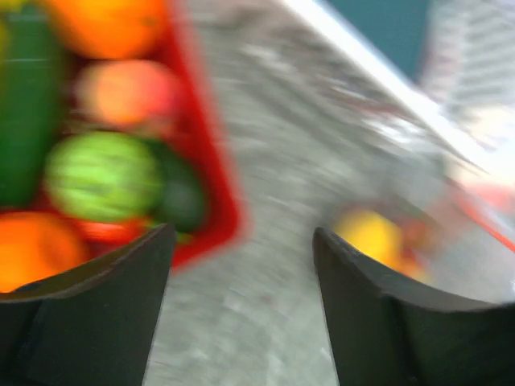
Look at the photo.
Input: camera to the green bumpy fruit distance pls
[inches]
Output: 9.1 inches.
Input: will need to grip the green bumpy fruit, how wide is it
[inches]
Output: 3.8 inches.
